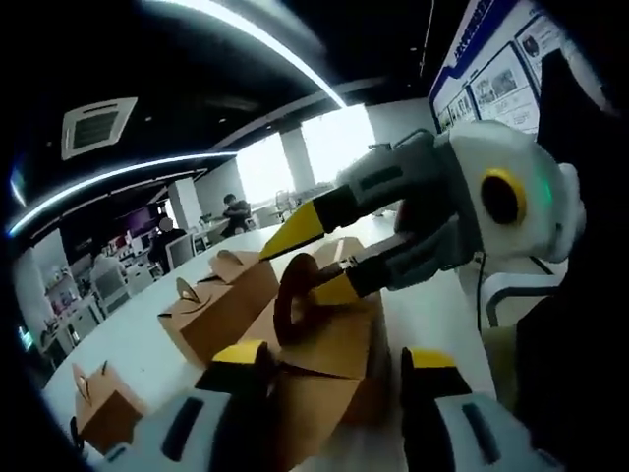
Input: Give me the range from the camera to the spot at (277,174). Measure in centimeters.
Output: I'd estimate 465 centimeters.
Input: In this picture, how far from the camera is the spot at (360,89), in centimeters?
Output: The spot at (360,89) sits about 338 centimeters away.
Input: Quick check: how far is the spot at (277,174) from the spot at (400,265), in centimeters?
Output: I get 507 centimeters.
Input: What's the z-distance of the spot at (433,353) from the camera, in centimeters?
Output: The camera is 9 centimeters from the spot at (433,353).
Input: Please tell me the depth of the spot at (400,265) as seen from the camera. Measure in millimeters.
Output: It's about 123 millimeters away.
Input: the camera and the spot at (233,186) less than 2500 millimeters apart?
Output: No
